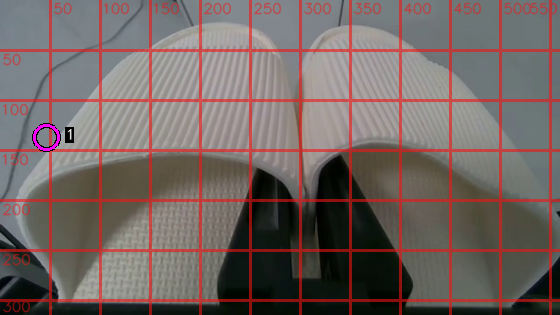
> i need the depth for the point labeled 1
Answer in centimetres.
83.9
